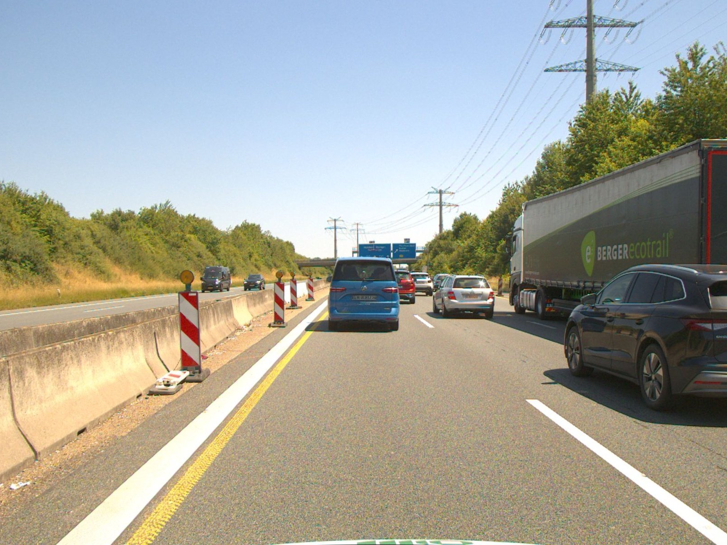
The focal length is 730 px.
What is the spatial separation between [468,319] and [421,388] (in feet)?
48.3

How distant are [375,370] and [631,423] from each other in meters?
4.62

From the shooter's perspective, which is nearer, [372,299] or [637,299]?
[637,299]

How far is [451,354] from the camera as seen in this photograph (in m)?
13.9

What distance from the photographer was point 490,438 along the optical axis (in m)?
6.78

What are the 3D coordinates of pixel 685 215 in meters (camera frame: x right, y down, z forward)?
(6.23, -1.06, 14.11)

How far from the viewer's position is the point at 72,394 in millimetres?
6888

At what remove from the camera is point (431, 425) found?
7394 mm

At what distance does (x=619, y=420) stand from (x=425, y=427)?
6.72 ft

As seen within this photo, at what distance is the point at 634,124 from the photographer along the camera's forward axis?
186 feet

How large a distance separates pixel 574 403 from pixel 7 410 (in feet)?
19.5

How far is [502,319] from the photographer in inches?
942

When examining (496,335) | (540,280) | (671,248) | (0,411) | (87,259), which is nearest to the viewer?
(0,411)

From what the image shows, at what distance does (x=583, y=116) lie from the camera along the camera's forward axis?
215ft

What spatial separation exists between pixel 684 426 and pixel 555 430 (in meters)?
1.31

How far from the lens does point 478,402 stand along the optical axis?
8.69 metres

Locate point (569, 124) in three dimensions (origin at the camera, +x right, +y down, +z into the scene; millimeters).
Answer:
(17339, -11880, 61568)

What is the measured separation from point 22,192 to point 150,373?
75483 millimetres

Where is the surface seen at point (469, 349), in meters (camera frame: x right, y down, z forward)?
(2.13, 1.47, 14.72)

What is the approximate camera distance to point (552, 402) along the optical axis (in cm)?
876

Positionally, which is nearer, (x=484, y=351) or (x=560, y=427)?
(x=560, y=427)

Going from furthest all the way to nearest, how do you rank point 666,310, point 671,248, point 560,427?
point 671,248 > point 666,310 > point 560,427

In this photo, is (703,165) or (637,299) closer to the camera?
(637,299)
